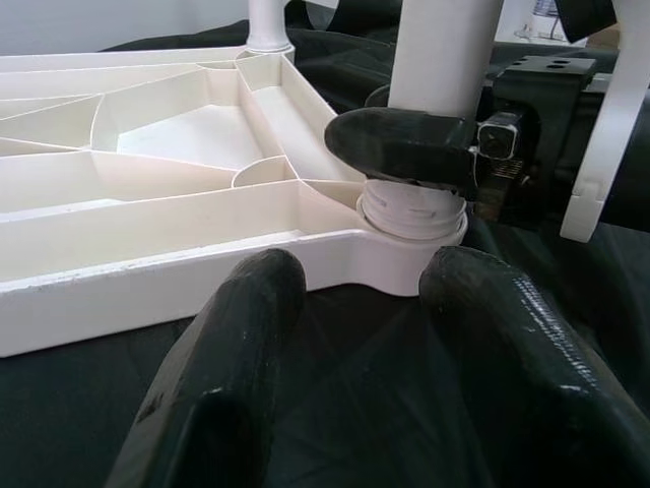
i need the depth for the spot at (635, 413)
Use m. 0.041 m
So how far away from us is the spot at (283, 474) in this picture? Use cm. 6.1 cm
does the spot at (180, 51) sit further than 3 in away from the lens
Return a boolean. true
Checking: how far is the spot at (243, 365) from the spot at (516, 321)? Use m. 0.032 m
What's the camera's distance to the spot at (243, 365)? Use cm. 4.6 cm
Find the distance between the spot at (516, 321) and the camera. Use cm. 4.9 cm
